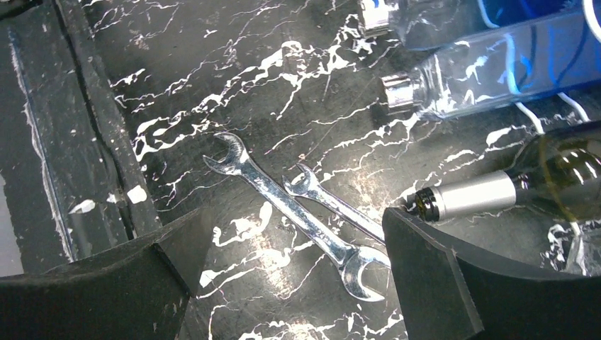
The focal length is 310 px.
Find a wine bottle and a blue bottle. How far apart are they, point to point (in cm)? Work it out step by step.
Wine bottle: at (549, 182), depth ≈ 22.6 cm
Blue bottle: at (522, 61), depth ≈ 23.1 cm
Offset across the image ≈ 9.3 cm
Depth offset = 23.1 − 22.6 = 0.5 cm
Total distance = √(offset across the image² + depth offset²) = √(9.3² + 0.5²) = 9.3 cm
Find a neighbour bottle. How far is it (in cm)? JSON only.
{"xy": [429, 23], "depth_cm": 26.2}
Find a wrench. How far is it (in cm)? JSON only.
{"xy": [351, 256], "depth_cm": 28.5}
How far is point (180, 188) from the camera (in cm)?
32.2
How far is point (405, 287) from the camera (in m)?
0.118
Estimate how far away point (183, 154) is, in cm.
32.9
